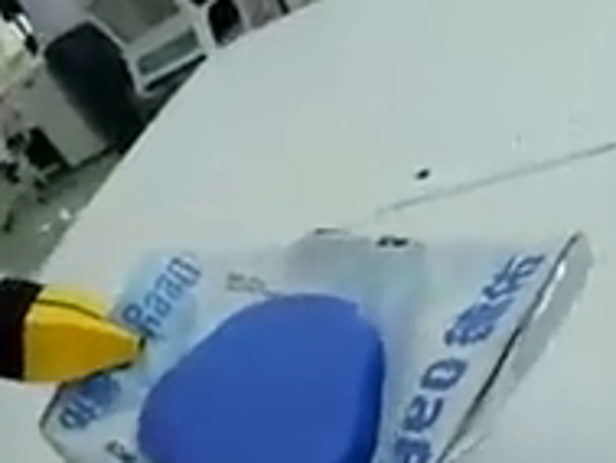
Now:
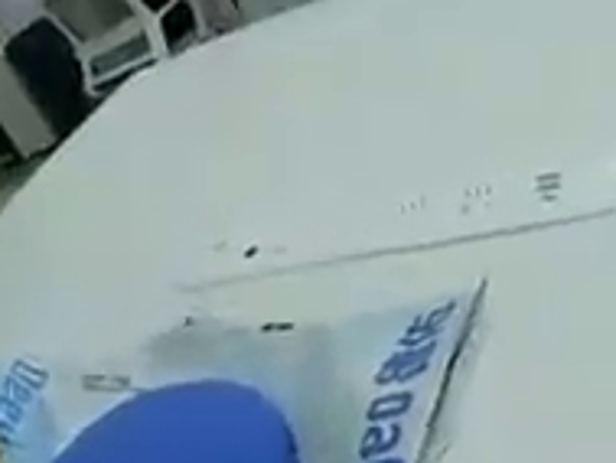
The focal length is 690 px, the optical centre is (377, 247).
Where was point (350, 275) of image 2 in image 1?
[535, 180]
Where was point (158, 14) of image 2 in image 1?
[202, 9]
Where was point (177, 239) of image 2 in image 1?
[326, 178]
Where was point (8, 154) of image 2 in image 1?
[54, 164]
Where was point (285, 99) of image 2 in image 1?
[400, 48]
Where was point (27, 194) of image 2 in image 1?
[124, 170]
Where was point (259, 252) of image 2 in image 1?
[426, 175]
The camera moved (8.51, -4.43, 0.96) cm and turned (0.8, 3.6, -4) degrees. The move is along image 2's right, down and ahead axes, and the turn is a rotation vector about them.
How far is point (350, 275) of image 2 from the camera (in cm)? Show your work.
Same point in image 1: (535, 180)
Lens distortion: small
Corrected for the turn = (535, 180) rotated by (-0.8, -3.6, 4) degrees = (494, 200)
Shift in x = 494 - 350 = 144 px
Pixels from centre = 494 - 377 = 117 px
Depth = (focal length * move right - pixels from centre * move ahead) / shift = (690 * 8.51 - 117 * 0.96) / 144 = (5871.9 - 112.32) / 144 = 5759.58 / 144 = 40.0 cm
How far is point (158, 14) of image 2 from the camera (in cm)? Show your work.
Same point in image 1: (202, 9)
Lens distortion: too large to triangulate
Depth: about 268.8 cm
